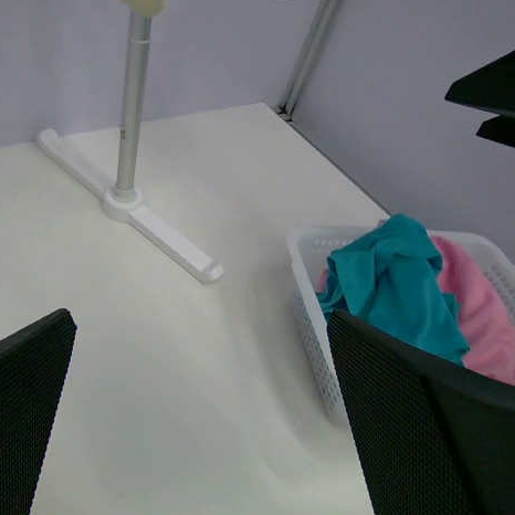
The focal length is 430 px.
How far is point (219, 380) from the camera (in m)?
0.503
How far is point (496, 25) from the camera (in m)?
0.642
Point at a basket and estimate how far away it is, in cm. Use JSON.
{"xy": [312, 245], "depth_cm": 56.4}
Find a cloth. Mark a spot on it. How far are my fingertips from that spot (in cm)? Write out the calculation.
Where the fingertips would meet: pixel (201, 323), depth ~ 14.9 cm
Cloth: pixel (380, 280), depth ~ 49.2 cm
Ahead = object depth - fingertip depth = 49.2 - 14.9 = 34.3 cm
Right of the fingertips ~ 20.1 cm
Down from the fingertips ~ -0.4 cm
Distance = sqrt(ahead**2 + right**2 + down**2) = sqrt(34.3**2 + 20.1**2 + (-0.4)**2) = 39.8 cm
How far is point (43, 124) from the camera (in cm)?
67.9
